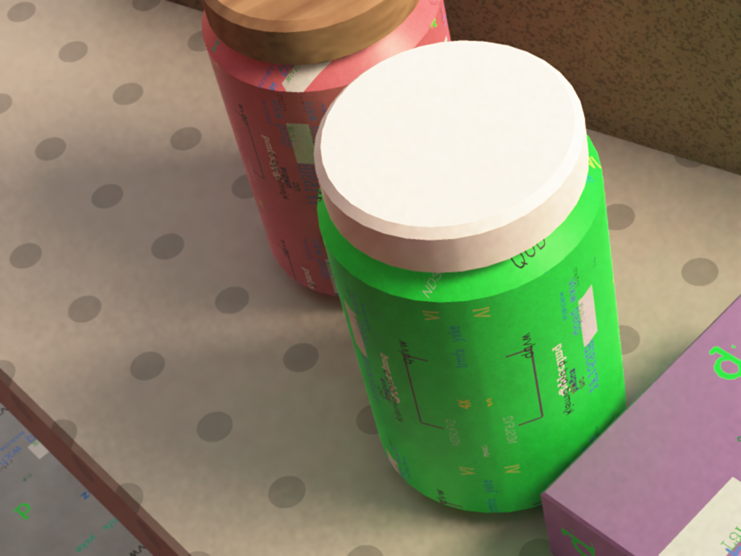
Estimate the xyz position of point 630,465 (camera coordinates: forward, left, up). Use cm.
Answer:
(44.8, -6.3, -4.5)

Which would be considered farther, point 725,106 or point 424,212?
point 725,106

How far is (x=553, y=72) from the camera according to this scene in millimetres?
419

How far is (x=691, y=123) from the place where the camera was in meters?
0.533

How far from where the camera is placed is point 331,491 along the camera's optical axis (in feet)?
1.617

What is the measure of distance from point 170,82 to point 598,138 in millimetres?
144

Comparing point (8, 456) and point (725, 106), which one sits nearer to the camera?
point (725, 106)

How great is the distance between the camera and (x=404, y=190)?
40.4 cm

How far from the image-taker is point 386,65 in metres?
0.430

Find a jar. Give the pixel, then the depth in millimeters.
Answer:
[472, 268], 403 millimeters

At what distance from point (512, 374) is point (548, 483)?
48 mm

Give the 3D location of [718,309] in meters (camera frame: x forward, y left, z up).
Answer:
(0.510, -0.096, -0.009)

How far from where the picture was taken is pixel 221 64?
474 mm

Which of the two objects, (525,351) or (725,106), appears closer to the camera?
(525,351)

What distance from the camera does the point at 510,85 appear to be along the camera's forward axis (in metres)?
0.419

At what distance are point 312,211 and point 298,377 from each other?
0.050m

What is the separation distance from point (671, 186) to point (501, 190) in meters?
0.154

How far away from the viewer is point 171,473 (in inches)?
19.89
